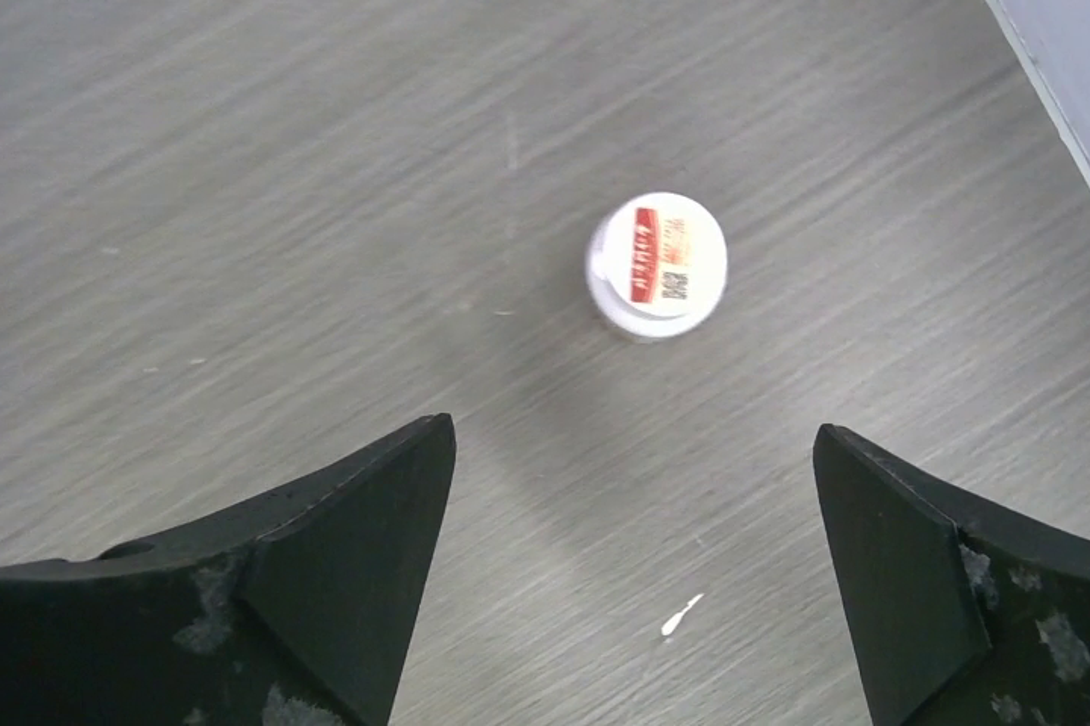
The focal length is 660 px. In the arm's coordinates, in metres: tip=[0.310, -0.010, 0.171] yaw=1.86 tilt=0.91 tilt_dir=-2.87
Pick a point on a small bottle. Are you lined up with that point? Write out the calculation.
Small bottle: pixel (657, 250)
Going straight down, the gripper lands at: (626, 410)
Offset right in the picture ≈ 0.010 m
Offset up in the picture ≈ 0.055 m
Picture right, in the arm's axes = (cos(yaw), sin(yaw)) = (cos(1.86), sin(1.86)) = (-0.285, 0.958)
Picture up, in the arm's axes = (-sin(yaw), cos(yaw)) = (-0.958, -0.285)
Move = offset right · picture right + offset up · picture up = 0.010 · (-0.285, 0.958) + 0.055 · (-0.958, -0.285) = (-0.056, -0.006) m
Goal = tip + move = (0.310, -0.010) + (-0.056, -0.006) = (0.254, -0.016) m
Length of the move = √((-0.056)² + (-0.006)²) = 0.056 m
Lined up (within 0.02 m)? 0.056 ≥ 0.02, so no
